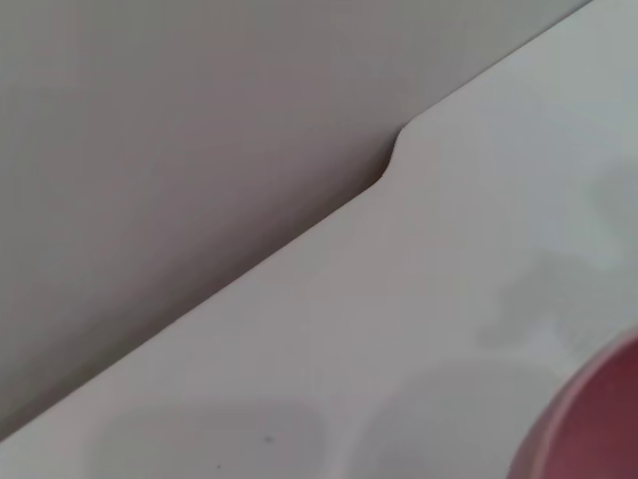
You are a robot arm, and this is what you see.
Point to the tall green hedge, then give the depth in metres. I can't answer that: there isn't a tall green hedge in the photo.
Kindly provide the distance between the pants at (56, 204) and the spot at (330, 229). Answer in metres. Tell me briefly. No pants in view, so I can't say.
What depth does the camera see the spot at (564, 270) at, in metres? Tell me briefly. I'd estimate 0.374 m.
Where in the image can you see a grey wall? (171, 129)
